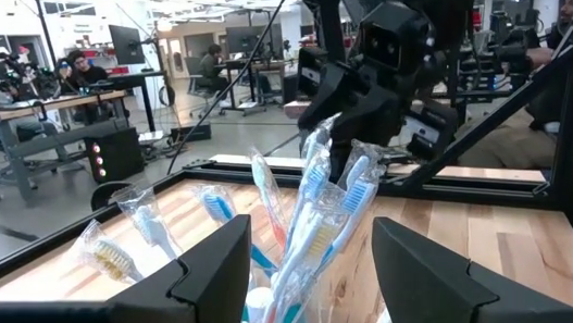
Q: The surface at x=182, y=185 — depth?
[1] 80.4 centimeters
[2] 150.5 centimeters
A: [1] 80.4 centimeters
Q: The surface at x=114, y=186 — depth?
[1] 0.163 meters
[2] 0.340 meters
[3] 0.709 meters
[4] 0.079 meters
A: [3] 0.709 meters
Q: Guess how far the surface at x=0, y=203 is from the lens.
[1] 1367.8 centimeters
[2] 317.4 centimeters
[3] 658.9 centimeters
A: [2] 317.4 centimeters
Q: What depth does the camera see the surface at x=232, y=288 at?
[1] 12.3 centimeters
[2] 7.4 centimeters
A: [2] 7.4 centimeters
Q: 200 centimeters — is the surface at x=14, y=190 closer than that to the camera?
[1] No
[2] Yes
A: [1] No
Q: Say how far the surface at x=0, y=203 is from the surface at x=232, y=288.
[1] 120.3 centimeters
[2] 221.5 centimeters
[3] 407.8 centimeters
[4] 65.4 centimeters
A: [3] 407.8 centimeters
